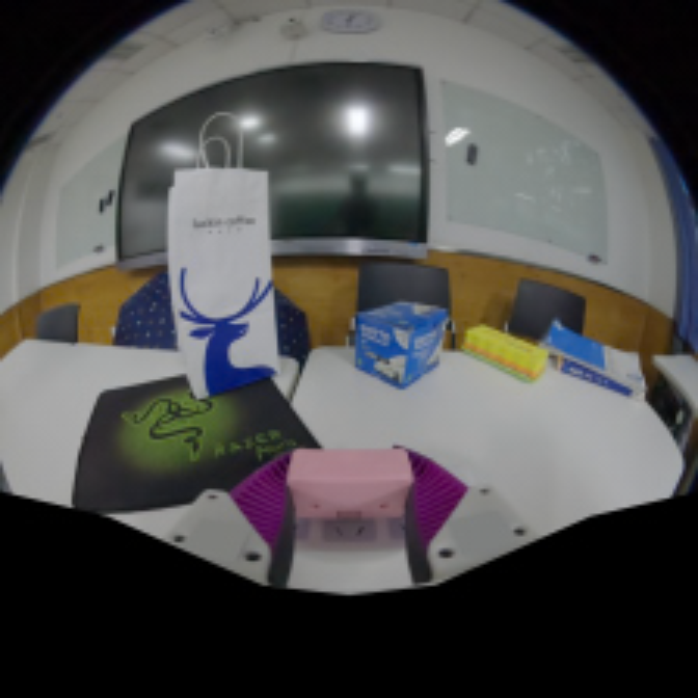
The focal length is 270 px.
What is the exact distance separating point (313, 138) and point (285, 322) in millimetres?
898

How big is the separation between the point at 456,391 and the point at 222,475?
31.4 cm

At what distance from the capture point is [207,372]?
0.310 metres

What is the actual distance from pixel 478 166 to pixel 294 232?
106.3 centimetres

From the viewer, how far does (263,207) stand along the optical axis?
0.991 ft

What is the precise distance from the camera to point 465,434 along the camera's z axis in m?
0.279

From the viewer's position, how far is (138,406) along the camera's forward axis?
281 millimetres

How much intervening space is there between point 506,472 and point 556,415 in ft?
0.511

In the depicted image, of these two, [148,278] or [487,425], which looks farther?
[148,278]

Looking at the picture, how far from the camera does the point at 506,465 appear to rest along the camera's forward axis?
226 millimetres

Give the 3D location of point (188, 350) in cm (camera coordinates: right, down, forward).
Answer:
(-19.2, 0.3, 28.6)

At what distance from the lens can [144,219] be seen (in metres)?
1.152

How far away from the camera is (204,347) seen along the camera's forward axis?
29.9 centimetres

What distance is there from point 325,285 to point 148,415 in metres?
1.236

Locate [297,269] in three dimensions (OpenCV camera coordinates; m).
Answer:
(-0.275, -0.416, 1.390)

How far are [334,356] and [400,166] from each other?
3.570 ft

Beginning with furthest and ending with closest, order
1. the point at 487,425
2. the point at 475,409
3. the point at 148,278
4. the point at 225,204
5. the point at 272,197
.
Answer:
1. the point at 148,278
2. the point at 272,197
3. the point at 475,409
4. the point at 487,425
5. the point at 225,204

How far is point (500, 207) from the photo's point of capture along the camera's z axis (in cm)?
119.9

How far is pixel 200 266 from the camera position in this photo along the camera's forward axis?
0.269m

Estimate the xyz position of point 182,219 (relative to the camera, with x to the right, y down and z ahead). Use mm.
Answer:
(-187, -143, 236)

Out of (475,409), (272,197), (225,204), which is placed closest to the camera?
(225,204)

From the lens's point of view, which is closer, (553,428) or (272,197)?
(553,428)

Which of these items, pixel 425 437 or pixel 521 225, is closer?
pixel 425 437
